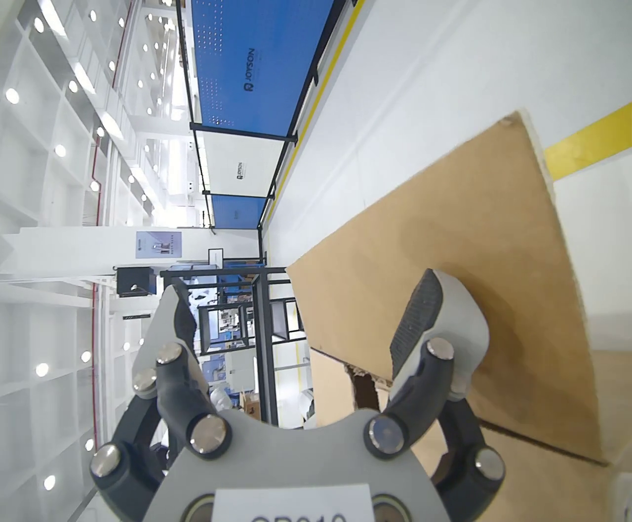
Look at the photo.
**Is the spot at pixel (460, 35) nearer to the point the photo was taken from than the spot at pixel (190, 411)?**
No.

**Depth of the spot at pixel (502, 390) from the viewer, in millimeters? Tell me briefly.**
That's 99 mm.

**Please report the distance between the lens and the spot at pixel (428, 84). Answer in millimeters. Tell me briefly.**
Somewhere near 1058 mm.

**Which is closer: the spot at pixel (334, 476), the spot at pixel (522, 217)? Tell me briefly.**
Closer: the spot at pixel (334, 476)

**distance camera the spot at pixel (234, 450)
Answer in millimeters. Tell me briefly.**
Roughly 59 mm from the viewpoint.

**How far does the spot at pixel (522, 217) sit from the spot at pixel (234, 450), in millimeters? Tell me briefly.**
approx 122 mm

**What's the length of the vector from the spot at pixel (502, 390) to the spot at pixel (460, 35), in millimeters? Tell me briefly.**
About 1348 mm, straight-line.

